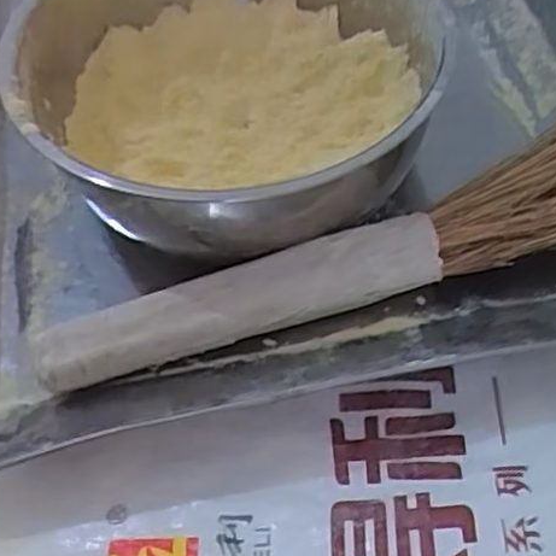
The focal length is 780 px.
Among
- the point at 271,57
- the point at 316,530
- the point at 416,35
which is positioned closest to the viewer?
the point at 316,530

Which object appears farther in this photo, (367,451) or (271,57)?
(271,57)

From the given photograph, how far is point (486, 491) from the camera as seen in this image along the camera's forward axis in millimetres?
377

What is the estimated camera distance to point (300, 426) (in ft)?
1.375

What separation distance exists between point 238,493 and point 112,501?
0.066 meters

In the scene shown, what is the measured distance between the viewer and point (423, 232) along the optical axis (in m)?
0.432

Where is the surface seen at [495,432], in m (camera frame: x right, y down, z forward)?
(0.114, 0.081, 0.399)

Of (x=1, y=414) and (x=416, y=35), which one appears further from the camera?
(x=416, y=35)

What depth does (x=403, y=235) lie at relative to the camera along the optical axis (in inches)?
17.08

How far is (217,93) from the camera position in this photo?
0.579 metres

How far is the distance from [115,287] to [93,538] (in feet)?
0.541

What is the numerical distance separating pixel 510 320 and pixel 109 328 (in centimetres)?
21.5

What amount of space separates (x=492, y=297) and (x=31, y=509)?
0.896 ft

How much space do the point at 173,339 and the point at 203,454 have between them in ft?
0.207

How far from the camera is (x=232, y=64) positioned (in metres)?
0.588

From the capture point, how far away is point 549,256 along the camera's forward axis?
0.448m

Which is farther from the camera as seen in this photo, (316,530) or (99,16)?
(99,16)

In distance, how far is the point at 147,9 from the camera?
1.946 ft

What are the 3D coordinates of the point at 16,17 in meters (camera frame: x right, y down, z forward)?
(-0.148, -0.147, 0.477)

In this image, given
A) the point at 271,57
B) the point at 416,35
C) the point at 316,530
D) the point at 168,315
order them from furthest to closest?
1. the point at 271,57
2. the point at 416,35
3. the point at 168,315
4. the point at 316,530

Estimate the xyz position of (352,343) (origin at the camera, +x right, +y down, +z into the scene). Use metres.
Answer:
(0.042, 0.036, 0.433)

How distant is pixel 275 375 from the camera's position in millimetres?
409

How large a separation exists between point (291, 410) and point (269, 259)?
0.085m
